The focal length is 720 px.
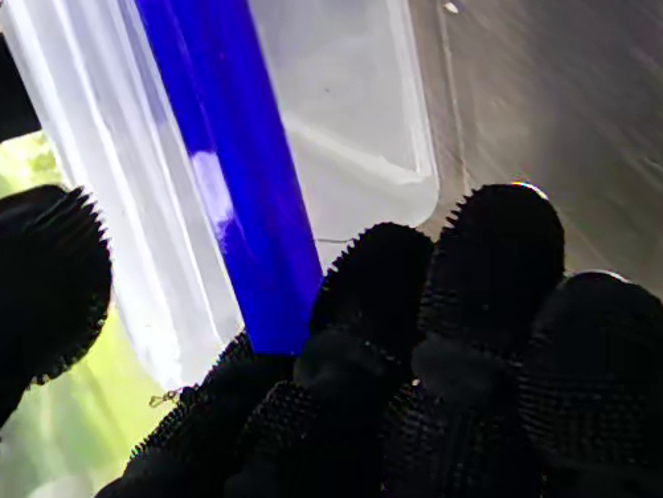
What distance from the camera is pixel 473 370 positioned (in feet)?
0.311

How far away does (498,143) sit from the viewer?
150 mm

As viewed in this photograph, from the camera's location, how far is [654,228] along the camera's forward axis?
12.6cm

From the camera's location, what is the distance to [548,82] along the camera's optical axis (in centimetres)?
13.0

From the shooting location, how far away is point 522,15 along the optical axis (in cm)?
12.8

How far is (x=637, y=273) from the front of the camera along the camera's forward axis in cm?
13.4

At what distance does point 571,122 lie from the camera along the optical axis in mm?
130

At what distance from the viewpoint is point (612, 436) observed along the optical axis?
0.084 metres

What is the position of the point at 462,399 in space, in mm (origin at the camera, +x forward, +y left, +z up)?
(95, -15, -18)

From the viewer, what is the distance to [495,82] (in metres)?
0.142
